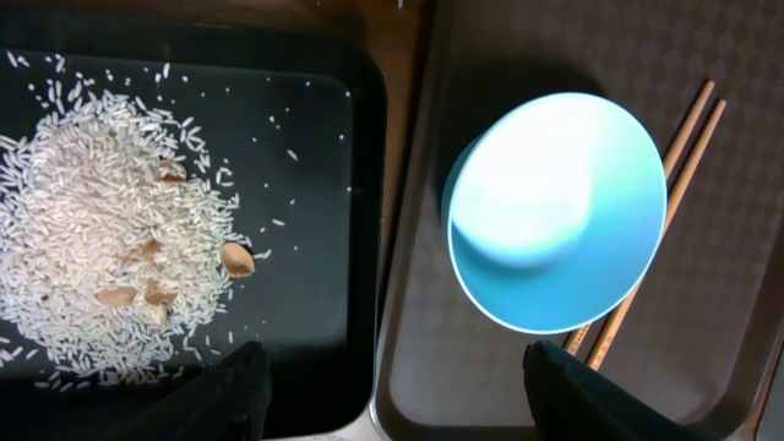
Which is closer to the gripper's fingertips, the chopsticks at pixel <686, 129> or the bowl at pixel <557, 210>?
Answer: bowl
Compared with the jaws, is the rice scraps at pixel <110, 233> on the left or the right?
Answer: left
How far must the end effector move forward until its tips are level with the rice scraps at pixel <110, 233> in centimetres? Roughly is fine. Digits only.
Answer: 10
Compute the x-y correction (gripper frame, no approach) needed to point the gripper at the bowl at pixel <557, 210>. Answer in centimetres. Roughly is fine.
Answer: right 10, down 3
